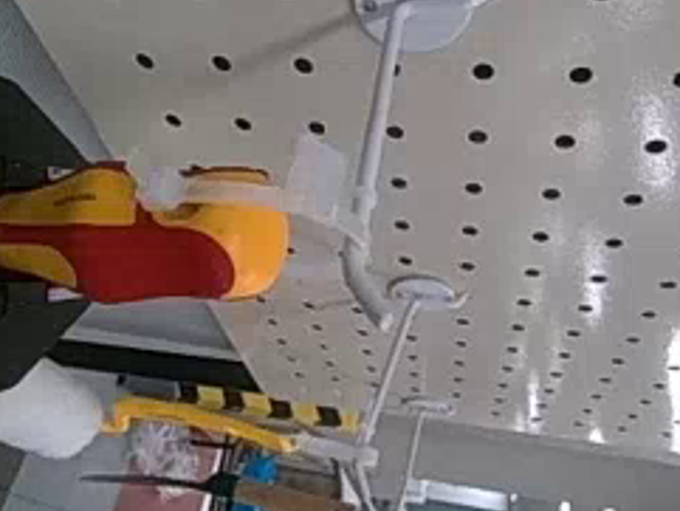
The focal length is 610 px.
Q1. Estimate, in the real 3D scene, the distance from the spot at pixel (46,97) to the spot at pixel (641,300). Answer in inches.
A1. 11.6

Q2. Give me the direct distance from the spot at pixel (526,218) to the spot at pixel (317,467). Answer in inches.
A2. 96.7

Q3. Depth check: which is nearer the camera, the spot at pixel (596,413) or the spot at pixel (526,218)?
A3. spot at pixel (526,218)

